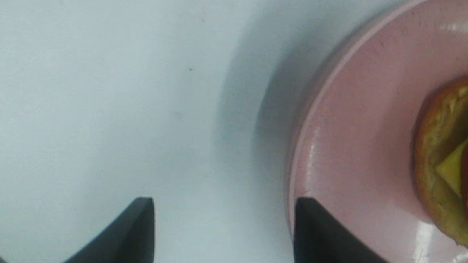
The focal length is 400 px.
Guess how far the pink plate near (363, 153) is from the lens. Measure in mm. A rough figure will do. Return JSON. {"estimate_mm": 232}
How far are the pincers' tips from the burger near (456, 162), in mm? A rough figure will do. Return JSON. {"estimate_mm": 140}
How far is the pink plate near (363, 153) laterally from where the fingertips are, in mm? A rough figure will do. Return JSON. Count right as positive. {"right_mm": 81}
